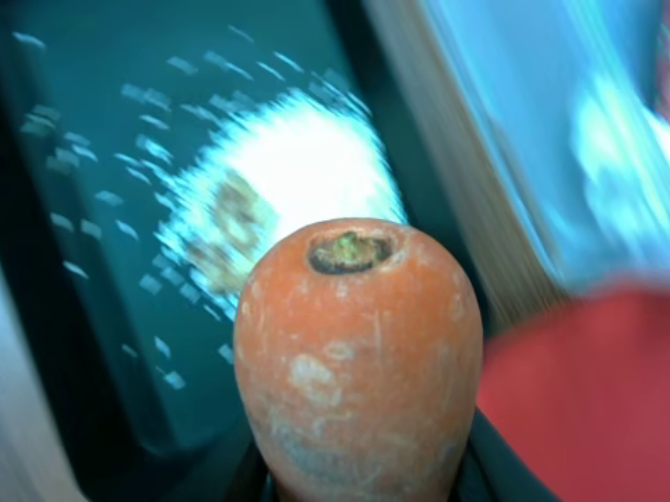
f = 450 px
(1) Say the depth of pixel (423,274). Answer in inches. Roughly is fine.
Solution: 3 in
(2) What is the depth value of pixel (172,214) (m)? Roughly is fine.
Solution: 0.24 m
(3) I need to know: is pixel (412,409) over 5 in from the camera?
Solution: nope
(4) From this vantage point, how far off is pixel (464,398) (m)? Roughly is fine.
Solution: 0.07 m
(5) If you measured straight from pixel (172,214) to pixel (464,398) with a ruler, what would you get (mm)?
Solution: 201 mm
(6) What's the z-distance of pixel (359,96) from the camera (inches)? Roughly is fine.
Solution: 10 in
